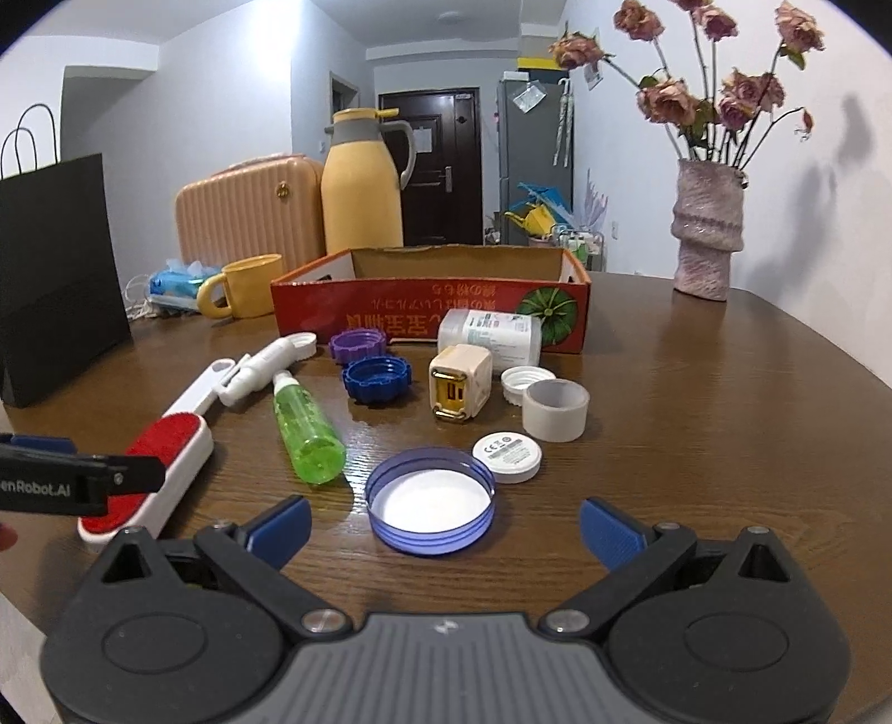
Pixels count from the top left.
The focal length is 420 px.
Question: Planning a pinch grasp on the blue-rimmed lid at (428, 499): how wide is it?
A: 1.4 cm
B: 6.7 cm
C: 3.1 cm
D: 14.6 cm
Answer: B: 6.7 cm

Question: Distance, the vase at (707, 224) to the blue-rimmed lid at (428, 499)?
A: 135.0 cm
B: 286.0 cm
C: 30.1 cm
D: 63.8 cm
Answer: D: 63.8 cm

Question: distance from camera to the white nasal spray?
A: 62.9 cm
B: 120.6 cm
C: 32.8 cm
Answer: C: 32.8 cm

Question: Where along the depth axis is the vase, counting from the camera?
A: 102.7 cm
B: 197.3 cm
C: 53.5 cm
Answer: C: 53.5 cm

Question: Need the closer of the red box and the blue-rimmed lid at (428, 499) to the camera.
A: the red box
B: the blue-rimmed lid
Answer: B: the blue-rimmed lid

